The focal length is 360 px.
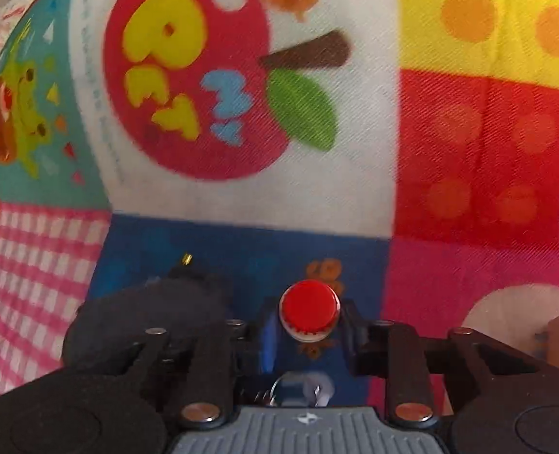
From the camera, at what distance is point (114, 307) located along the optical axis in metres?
0.145

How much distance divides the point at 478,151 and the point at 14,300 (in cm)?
37.3

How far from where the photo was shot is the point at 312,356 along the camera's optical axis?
0.560 feet

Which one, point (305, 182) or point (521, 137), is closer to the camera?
point (521, 137)

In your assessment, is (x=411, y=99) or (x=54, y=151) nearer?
(x=411, y=99)

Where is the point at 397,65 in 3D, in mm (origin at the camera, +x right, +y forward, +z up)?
(49, 136, 69)

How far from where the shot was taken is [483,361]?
0.220 feet

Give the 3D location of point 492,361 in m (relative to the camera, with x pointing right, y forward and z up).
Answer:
(0.049, 0.070, -0.032)

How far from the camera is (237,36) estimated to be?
0.150 metres

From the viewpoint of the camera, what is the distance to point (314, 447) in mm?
49

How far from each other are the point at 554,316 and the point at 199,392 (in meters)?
0.170

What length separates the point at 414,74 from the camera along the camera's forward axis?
137 millimetres

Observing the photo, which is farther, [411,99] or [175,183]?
[175,183]

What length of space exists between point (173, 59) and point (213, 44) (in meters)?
0.026

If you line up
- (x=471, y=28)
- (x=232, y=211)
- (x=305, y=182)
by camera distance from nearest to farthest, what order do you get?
1. (x=471, y=28)
2. (x=305, y=182)
3. (x=232, y=211)

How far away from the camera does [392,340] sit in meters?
0.085

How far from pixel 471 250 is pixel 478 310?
33 mm

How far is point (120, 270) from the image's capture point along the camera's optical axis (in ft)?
0.757

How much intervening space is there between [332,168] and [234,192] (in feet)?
0.200

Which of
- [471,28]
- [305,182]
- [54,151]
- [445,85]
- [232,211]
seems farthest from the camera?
[54,151]

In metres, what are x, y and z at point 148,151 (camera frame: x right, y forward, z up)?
(-0.082, 0.211, 0.046)

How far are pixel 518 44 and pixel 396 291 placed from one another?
0.427 ft

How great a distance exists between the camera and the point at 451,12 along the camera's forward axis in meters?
0.113
